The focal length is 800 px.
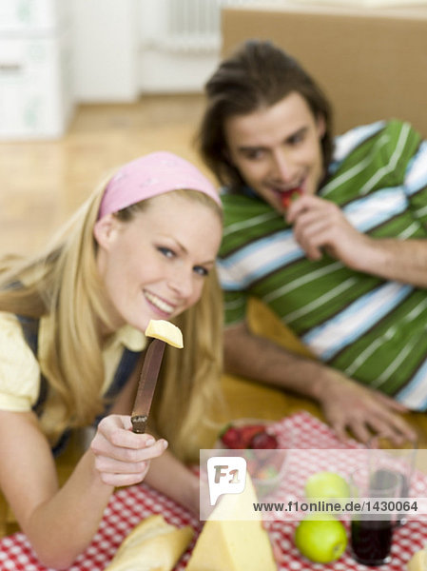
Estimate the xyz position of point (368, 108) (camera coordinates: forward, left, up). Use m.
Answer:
(2.09, -0.41, 0.46)

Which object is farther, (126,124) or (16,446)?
(126,124)

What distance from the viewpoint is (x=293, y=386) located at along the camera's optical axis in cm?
185

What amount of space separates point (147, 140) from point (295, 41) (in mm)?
2402

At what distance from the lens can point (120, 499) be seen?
4.66ft

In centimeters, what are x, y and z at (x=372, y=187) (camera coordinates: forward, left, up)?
(175, -35, 21)

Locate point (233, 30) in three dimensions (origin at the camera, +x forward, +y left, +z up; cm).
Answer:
(221, -6, 71)

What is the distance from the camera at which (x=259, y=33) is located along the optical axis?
7.13ft

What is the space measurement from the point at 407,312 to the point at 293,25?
87 cm

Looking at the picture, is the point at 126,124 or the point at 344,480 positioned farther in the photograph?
the point at 126,124

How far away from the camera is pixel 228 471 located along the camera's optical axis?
110 centimetres

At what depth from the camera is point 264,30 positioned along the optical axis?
2158mm

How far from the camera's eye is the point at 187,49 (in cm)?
541

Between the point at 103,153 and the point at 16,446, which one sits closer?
the point at 16,446

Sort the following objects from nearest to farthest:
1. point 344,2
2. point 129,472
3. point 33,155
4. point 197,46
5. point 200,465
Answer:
point 129,472
point 200,465
point 344,2
point 33,155
point 197,46

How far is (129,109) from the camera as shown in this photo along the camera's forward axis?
208 inches

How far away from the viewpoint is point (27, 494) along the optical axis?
1.16 meters

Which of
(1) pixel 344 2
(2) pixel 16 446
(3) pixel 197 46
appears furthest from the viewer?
(3) pixel 197 46

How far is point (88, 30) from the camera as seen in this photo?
5207 millimetres

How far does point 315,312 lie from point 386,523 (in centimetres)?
64

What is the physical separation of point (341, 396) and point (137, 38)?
4.21 meters

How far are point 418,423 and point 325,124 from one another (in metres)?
0.70

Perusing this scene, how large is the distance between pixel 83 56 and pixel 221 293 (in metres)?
4.16
